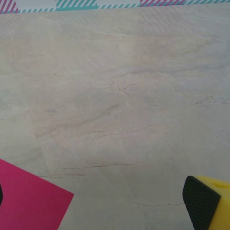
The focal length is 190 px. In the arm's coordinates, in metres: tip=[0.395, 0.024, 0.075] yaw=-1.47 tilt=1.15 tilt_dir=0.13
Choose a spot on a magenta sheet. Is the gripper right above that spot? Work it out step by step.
Magenta sheet: pixel (25, 202)
Going straight down, the gripper lands at: (98, 216)
Gap right in the image: about -0.060 m
Gap up in the image: about 0.011 m
Image right, in the arm's axes = (cos(yaw), sin(yaw)) = (cos(-1.47), sin(-1.47)) = (0.101, -0.995)
Image up, in the arm's axes = (-sin(yaw), cos(yaw)) = (0.995, 0.101)
Move = gap right * image right + gap up * image up = -0.060 * (0.101, -0.995) + 0.011 * (0.995, 0.101) = (0.005, 0.061) m
Goal = tip + move = (0.395, 0.024) + (0.005, 0.061) = (0.400, 0.085) m
Distance to move = sqrt(0.005^2 + 0.061^2) = 0.061 m
Lined up (within 0.02 m)? 0.061 >= 0.02, so no
